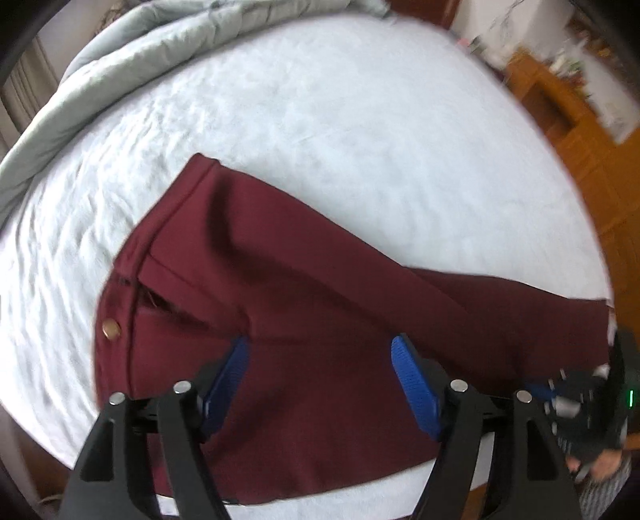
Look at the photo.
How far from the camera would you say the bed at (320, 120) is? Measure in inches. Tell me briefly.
13.2 inches or so.

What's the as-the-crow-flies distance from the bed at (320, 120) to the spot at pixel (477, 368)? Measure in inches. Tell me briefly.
Somewhere around 15.8 inches.

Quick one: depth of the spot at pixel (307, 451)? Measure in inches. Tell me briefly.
Roughly 6.9 inches.

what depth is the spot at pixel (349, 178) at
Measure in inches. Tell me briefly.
Close to 11.4 inches.

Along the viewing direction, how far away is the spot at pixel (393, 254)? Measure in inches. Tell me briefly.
It's 10.1 inches away.

